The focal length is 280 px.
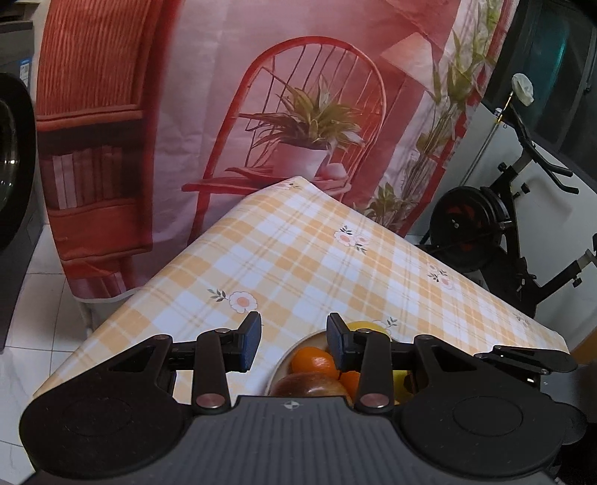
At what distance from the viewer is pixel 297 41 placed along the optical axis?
1.274 feet

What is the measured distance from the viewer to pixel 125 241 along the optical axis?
1.565 ft

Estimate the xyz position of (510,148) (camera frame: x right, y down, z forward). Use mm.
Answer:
(1331, -633, 1212)

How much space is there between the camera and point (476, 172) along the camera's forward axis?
1432 mm

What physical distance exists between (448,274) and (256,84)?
50.6 centimetres

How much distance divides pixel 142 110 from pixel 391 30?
0.533m

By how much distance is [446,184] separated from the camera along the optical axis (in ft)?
4.828

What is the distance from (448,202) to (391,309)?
4.346 feet

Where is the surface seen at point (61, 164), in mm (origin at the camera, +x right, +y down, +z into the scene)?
(-363, -139, 308)

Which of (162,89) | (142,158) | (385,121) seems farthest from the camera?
(385,121)

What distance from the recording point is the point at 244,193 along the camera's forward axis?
0.582 metres

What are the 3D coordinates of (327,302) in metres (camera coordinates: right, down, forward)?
(0.043, 0.060, 0.328)

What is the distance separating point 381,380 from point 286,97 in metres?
0.517

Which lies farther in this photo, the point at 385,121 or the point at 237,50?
the point at 385,121

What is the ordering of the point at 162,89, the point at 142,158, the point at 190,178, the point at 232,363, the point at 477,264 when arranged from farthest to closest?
the point at 477,264 > the point at 190,178 > the point at 142,158 > the point at 162,89 > the point at 232,363

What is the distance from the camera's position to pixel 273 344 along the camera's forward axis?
0.260m

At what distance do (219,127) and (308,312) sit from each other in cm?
35.4

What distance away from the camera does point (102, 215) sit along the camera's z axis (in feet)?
1.355

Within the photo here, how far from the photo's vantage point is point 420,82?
0.585m

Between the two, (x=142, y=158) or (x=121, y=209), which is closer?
(x=142, y=158)

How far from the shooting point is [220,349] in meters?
0.089

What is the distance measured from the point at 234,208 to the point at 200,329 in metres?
0.238

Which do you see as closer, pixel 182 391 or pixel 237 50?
pixel 182 391
